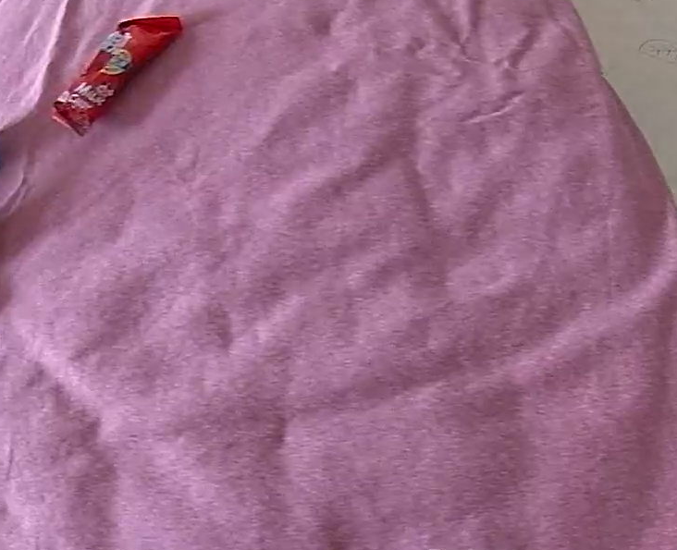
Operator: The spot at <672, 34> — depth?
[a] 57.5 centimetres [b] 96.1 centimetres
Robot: [b]
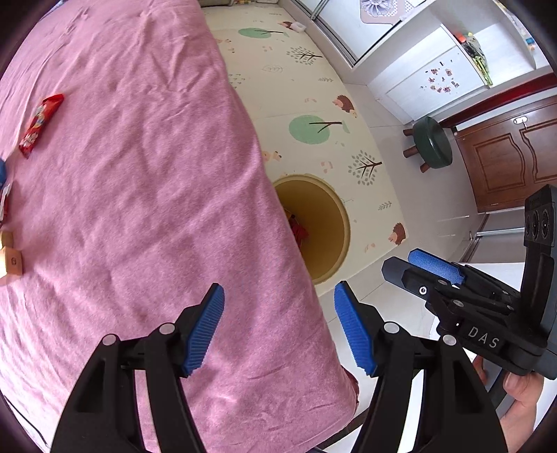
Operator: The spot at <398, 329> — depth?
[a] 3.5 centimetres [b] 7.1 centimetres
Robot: [b]
